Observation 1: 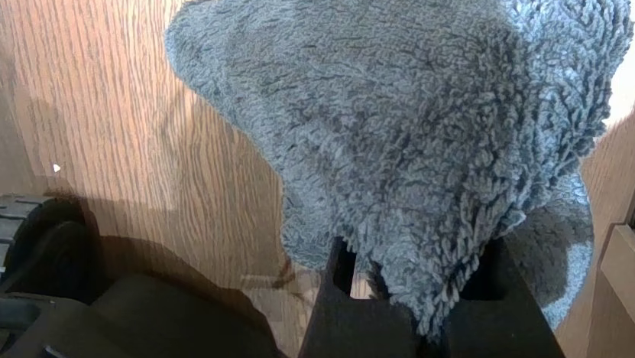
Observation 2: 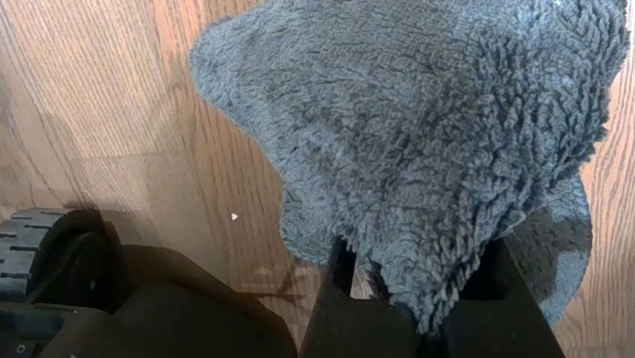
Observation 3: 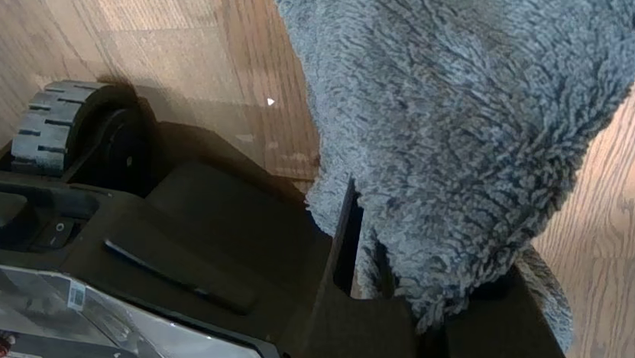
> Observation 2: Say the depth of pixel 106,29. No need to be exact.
46 centimeters.
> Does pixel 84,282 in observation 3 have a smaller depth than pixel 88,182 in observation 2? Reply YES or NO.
YES.
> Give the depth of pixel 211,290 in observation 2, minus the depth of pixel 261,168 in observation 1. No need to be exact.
8 centimeters.
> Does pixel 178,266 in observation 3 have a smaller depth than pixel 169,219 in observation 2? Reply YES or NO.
YES.
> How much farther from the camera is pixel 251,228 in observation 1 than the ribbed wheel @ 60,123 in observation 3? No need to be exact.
9 centimeters.
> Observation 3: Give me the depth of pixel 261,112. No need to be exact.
52 centimeters.
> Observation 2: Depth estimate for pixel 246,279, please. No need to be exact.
58 centimeters.
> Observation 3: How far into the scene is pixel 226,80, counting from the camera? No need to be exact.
50 centimeters.
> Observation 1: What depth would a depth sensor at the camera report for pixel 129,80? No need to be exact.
48 centimeters.
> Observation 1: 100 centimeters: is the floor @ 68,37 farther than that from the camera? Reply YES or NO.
NO.
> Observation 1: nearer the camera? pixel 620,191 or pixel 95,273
Pixel 620,191.
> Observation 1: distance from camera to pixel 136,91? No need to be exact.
48 centimeters.
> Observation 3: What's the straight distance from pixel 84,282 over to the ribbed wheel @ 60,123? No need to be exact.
18 centimeters.
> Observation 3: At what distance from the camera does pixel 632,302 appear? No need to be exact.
60 centimeters.
